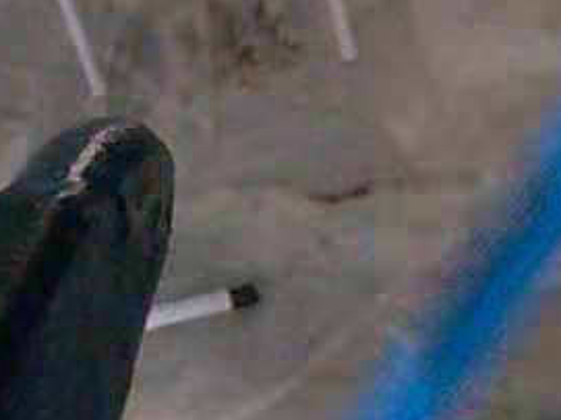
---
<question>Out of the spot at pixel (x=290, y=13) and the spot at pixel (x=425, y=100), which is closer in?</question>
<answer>spot at pixel (x=425, y=100)</answer>
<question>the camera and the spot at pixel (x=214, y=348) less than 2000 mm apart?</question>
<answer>Yes</answer>
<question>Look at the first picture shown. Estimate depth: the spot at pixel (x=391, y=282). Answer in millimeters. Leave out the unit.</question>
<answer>902</answer>
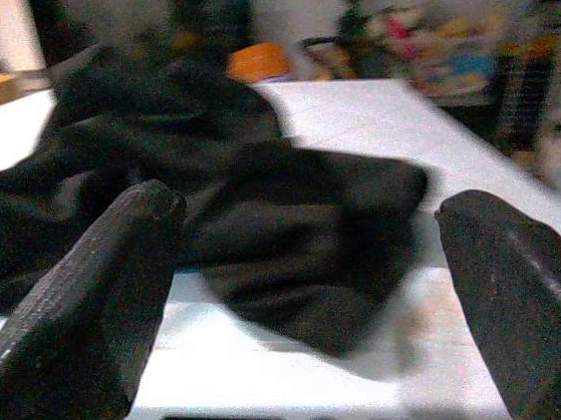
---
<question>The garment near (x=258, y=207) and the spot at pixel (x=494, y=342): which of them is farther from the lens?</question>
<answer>garment near (x=258, y=207)</answer>
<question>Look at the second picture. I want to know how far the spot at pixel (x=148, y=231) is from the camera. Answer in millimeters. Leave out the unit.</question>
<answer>76</answer>
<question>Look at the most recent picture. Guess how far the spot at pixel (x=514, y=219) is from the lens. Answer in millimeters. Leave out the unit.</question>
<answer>78</answer>
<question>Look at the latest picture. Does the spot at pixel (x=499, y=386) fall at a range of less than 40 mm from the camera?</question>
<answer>No</answer>
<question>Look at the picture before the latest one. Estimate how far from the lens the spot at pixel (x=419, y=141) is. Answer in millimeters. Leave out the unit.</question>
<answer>972</answer>
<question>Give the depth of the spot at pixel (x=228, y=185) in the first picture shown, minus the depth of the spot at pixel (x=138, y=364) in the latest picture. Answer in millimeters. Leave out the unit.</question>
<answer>983</answer>
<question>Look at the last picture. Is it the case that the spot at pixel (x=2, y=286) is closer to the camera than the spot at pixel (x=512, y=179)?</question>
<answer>Yes</answer>
